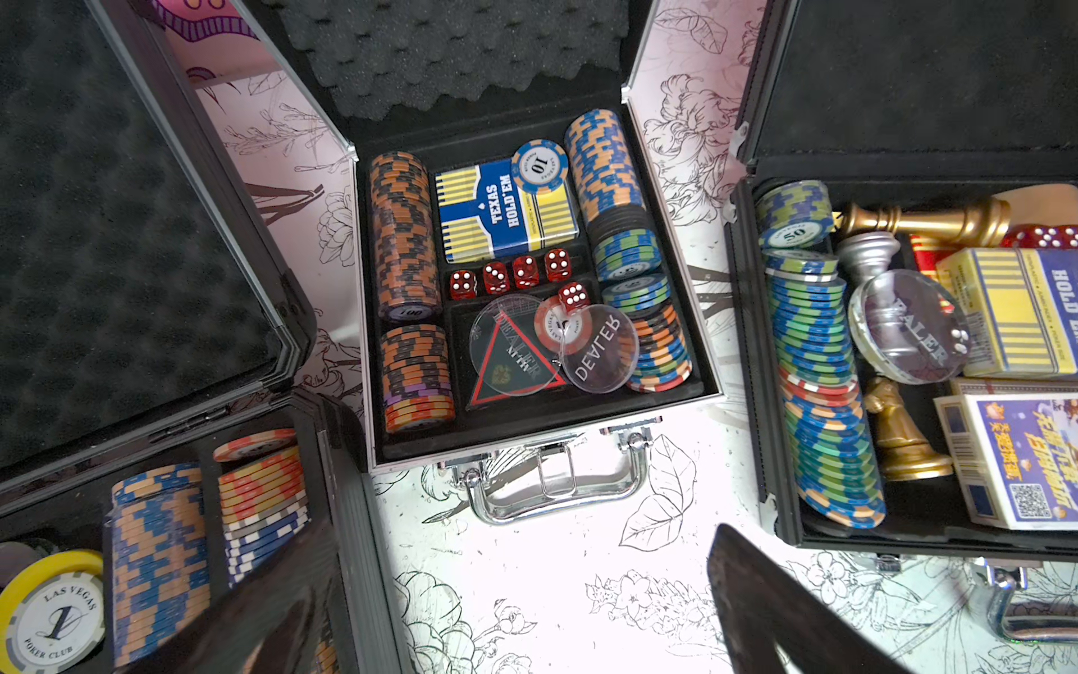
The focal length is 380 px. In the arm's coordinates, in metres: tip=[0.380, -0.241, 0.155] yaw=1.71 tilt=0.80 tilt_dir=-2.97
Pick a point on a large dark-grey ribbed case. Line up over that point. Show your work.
Large dark-grey ribbed case: pixel (117, 262)
Where the gripper would land: (530, 500)
Error right in the picture ≈ -0.208 m
Error up in the picture ≈ 0.111 m
Picture right, in the arm's axes = (cos(yaw), sin(yaw)) = (cos(1.71), sin(1.71)) = (-0.139, 0.990)
Picture up, in the arm's axes = (-sin(yaw), cos(yaw)) = (-0.990, -0.139)
Move = error right × picture right + error up × picture up = -0.208 × (-0.139, 0.990) + 0.111 × (-0.990, -0.139) = (-0.081, -0.221) m
New position = tip + move = (0.380, -0.241) + (-0.081, -0.221) = (0.299, -0.462) m
Distance to move = √((-0.081)² + (-0.221)²) = 0.235 m
Lined up before moving (within 0.02 m)? 0.235 ≥ 0.02, so no
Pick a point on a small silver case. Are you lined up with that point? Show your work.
Small silver case: pixel (525, 441)
Where the gripper would land: (530, 500)
Error right in the picture ≈ -0.002 m
Error up in the picture ≈ 0.031 m
Picture right, in the arm's axes = (cos(yaw), sin(yaw)) = (cos(1.71), sin(1.71)) = (-0.139, 0.990)
Picture up, in the arm's axes = (-sin(yaw), cos(yaw)) = (-0.990, -0.139)
Move = error right × picture right + error up × picture up = -0.002 × (-0.139, 0.990) + 0.031 × (-0.990, -0.139) = (-0.030, -0.006) m
New position = tip + move = (0.380, -0.241) + (-0.030, -0.006) = (0.350, -0.247) m
Distance to move = √((-0.030)² + (-0.006)²) = 0.031 m
Lined up (within 0.02 m)? 0.031 ≥ 0.02, so no
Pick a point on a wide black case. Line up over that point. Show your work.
Wide black case: pixel (934, 87)
Where the gripper would land: (530, 500)
Error right in the picture ≈ 0.240 m
Error up in the picture ≈ 0.213 m
Picture right, in the arm's axes = (cos(yaw), sin(yaw)) = (cos(1.71), sin(1.71)) = (-0.139, 0.990)
Picture up, in the arm's axes = (-sin(yaw), cos(yaw)) = (-0.990, -0.139)
Move = error right × picture right + error up × picture up = 0.240 × (-0.139, 0.990) + 0.213 × (-0.990, -0.139) = (-0.244, 0.208) m
New position = tip + move = (0.380, -0.241) + (-0.244, 0.208) = (0.136, -0.033) m
Distance to move = √((-0.244)² + 0.208²) = 0.321 m
Lined up before moving (within 0.02 m)? 0.321 ≥ 0.02, so no
